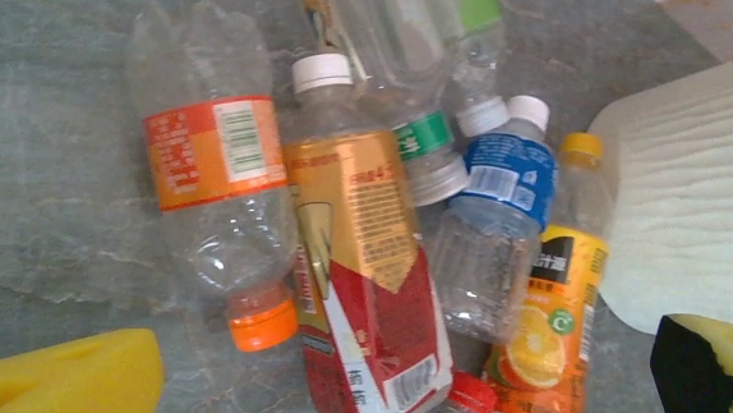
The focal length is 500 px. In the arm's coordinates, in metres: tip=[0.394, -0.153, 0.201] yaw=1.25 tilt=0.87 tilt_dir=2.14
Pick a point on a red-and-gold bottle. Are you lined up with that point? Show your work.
Red-and-gold bottle: pixel (362, 283)
Spot straight below the gripper: (195, 292)
Offset right in the picture ≈ 0.065 m
Offset up in the picture ≈ 0.002 m
Picture right, in the arm's axes = (cos(yaw), sin(yaw)) = (cos(1.25), sin(1.25)) = (0.315, 0.949)
Picture up, in the arm's axes = (-sin(yaw), cos(yaw)) = (-0.949, 0.315)
Move = offset right * picture right + offset up * picture up = 0.065 * (0.315, 0.949) + 0.002 * (-0.949, 0.315) = (0.019, 0.062) m
Goal = tip + move = (0.394, -0.153) + (0.019, 0.062) = (0.413, -0.091) m
Distance to move = sqrt(0.019^2 + 0.062^2) = 0.065 m
Lined up (within 0.02 m)? 0.065 >= 0.02, so no
